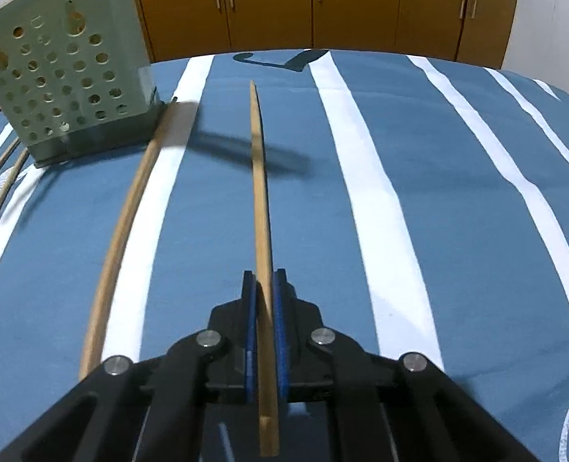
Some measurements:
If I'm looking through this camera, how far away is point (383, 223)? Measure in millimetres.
~152 millimetres
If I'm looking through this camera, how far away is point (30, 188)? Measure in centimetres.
~17.4 centimetres
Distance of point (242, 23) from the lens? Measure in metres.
~1.049 metres
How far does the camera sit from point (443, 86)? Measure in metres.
~0.252 metres
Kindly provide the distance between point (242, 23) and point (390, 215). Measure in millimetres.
~1280 millimetres
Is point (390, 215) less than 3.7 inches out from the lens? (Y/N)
N
